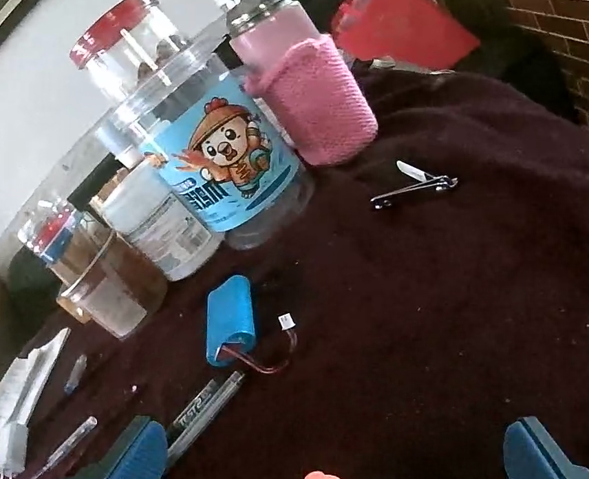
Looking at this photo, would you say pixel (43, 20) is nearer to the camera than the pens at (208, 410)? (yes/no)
no

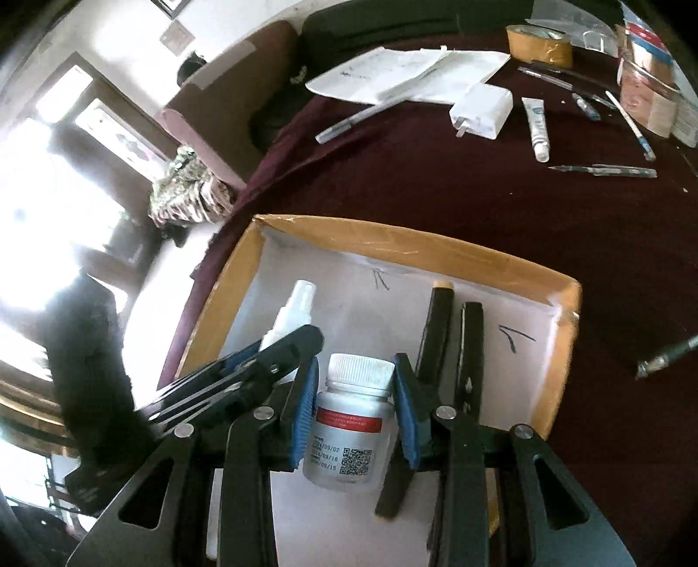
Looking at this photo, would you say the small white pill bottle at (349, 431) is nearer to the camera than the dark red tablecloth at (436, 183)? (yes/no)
yes

